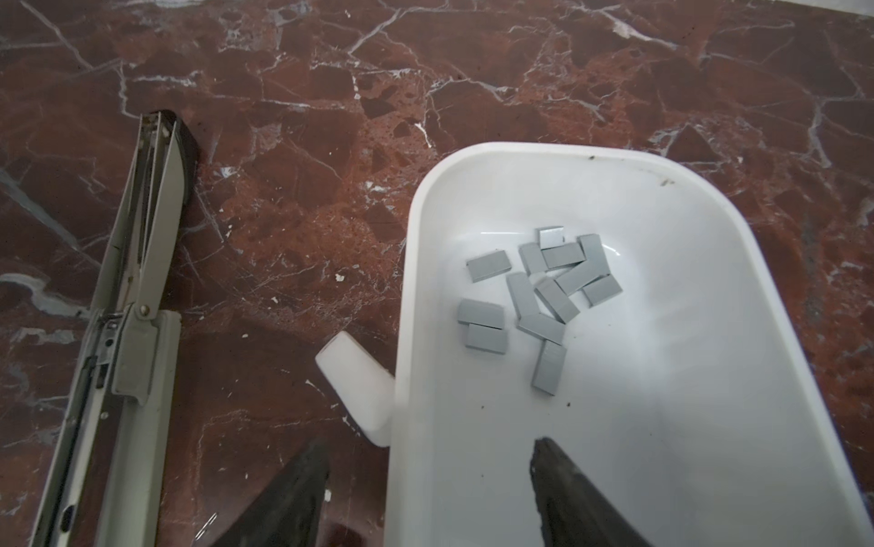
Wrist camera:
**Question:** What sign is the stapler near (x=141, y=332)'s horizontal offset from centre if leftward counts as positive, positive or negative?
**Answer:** positive

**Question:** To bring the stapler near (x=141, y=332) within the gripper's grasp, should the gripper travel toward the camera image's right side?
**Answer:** no

